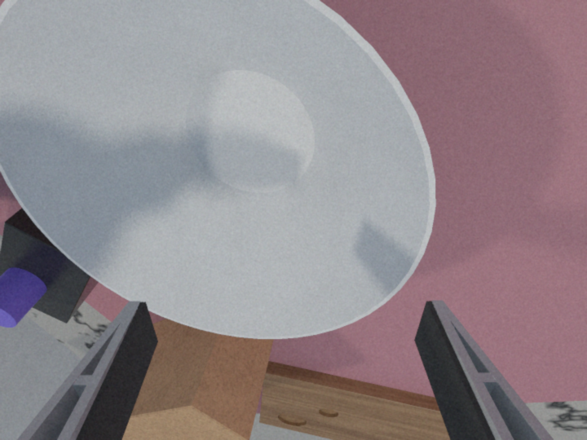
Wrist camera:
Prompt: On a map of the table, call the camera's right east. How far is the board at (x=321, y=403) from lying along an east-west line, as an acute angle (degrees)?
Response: 6 degrees

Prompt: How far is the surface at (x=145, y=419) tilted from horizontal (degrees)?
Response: 2 degrees

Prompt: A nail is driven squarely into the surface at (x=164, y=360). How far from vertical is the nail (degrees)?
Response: 90 degrees

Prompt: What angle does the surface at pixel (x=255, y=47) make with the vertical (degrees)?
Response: 36 degrees

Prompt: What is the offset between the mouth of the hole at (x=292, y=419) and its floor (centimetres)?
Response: 0.3cm

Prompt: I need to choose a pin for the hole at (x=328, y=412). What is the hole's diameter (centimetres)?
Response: 1.8cm

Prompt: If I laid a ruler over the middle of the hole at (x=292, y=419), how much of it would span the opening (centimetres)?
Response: 2.9cm

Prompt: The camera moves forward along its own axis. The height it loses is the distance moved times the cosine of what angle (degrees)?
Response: 41 degrees

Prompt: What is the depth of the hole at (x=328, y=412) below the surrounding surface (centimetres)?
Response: 0.3cm

